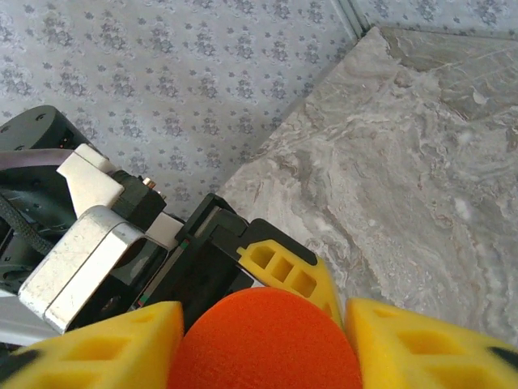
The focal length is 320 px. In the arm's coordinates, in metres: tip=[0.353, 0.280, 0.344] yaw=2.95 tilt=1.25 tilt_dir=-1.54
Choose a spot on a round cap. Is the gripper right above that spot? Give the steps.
Round cap: at (263, 339)
Going straight down, the gripper lands at: (263, 314)
Error right in the image ≈ 0.007 m
Error up in the image ≈ -0.011 m
Image right, in the arm's axes = (cos(yaw), sin(yaw)) = (cos(2.95), sin(2.95)) = (-0.982, 0.190)
Image up, in the arm's axes = (-sin(yaw), cos(yaw)) = (-0.190, -0.982)
Move = error right × image right + error up × image up = 0.007 × (-0.982, 0.190) + (-0.011) × (-0.190, -0.982) = (-0.005, 0.012) m
New position = tip + move = (0.353, 0.280) + (-0.005, 0.012) = (0.348, 0.292) m
Length of the move = √((-0.005)² + 0.012²) = 0.013 m
Lined up (within 0.02 m)? 0.013 < 0.02, so yes
